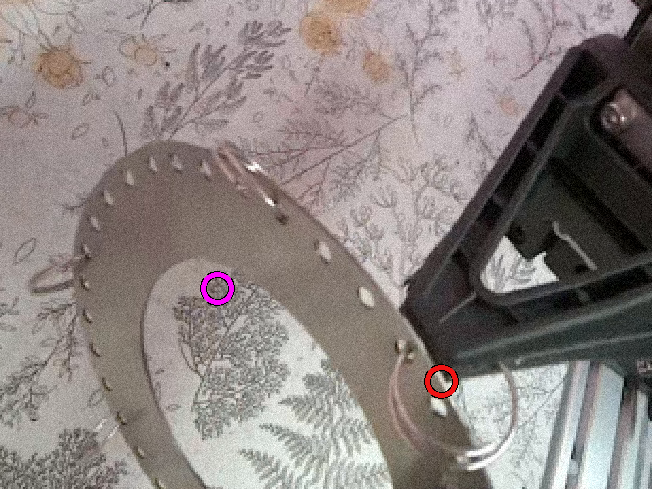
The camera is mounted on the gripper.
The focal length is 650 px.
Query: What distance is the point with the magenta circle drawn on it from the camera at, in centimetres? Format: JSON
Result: {"estimate_cm": 32.7}
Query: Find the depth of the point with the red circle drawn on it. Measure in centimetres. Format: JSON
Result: {"estimate_cm": 11.9}
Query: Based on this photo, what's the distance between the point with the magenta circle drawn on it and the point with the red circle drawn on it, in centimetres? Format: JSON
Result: {"estimate_cm": 21.9}
